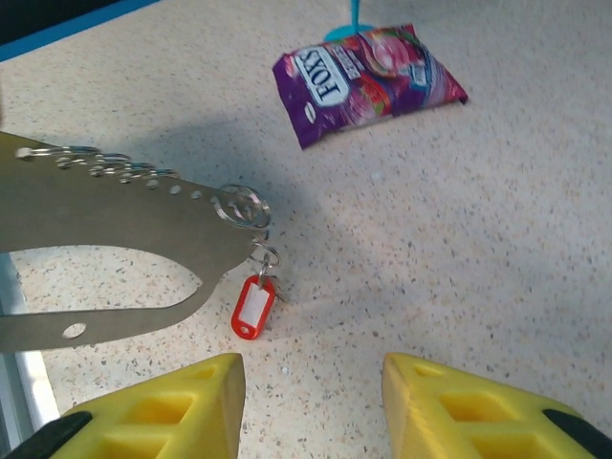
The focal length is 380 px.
<question>Between the snack packet and the red-tagged key, which is further from where the shot was taken?
[A] the red-tagged key [B] the snack packet</question>
<answer>B</answer>
<question>Give an estimate of the overall length of the snack packet.
[A] 26.2 cm [B] 15.4 cm</question>
<answer>B</answer>
